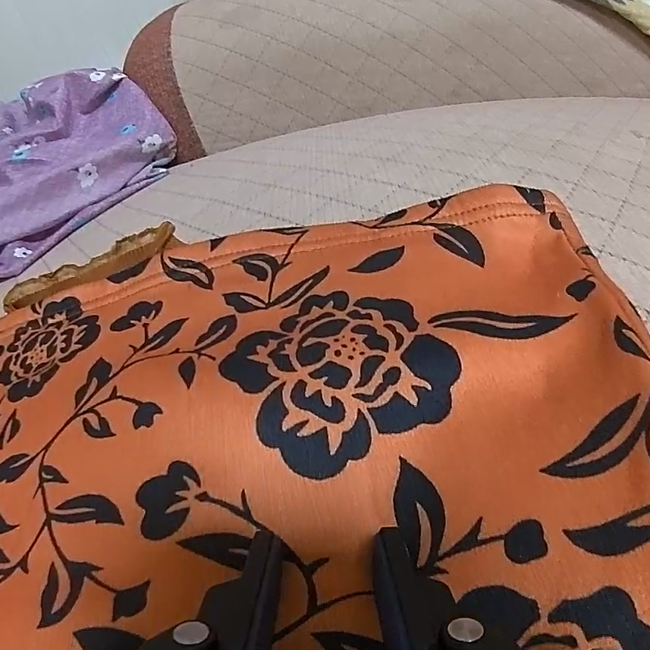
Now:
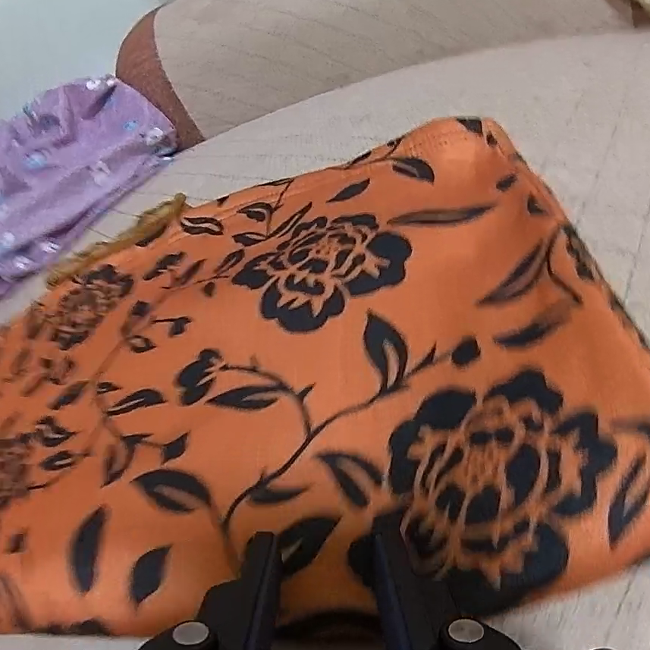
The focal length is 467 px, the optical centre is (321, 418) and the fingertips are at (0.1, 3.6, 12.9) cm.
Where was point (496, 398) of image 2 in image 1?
[567, 622]
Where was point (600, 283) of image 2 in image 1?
out of view
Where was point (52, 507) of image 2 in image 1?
out of view
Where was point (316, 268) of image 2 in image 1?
[335, 379]
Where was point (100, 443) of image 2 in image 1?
[40, 557]
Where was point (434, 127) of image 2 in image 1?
[487, 192]
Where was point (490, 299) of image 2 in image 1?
[562, 466]
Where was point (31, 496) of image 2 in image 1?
out of view
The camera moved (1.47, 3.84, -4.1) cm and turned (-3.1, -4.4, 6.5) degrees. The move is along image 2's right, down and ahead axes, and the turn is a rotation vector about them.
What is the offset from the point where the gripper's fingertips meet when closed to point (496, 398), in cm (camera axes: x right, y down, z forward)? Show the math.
In image 1: (567, 622)
Lens distortion: too large to triangulate
Depth by eye: about 12.1 cm
Right of the camera: about 4.8 cm
Down from the camera: about -0.6 cm
Offset = (right, down, depth) - fingertips = (4.8, -0.6, 12.1) - (0.1, 3.6, 12.9) = (4.7, -4.2, -0.8) cm
Between the fingers? no
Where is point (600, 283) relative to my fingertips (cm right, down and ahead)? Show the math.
In image 1: out of view, so can't triangulate
Depth by eye: about 11.2 cm
Right of the camera: about 8.0 cm
Down from the camera: about -3.9 cm
Offset = (right, down, depth) - fingertips = (8.0, -3.9, 11.2) - (0.1, 3.6, 12.9) = (7.9, -7.5, -1.7) cm
Between the fingers? no
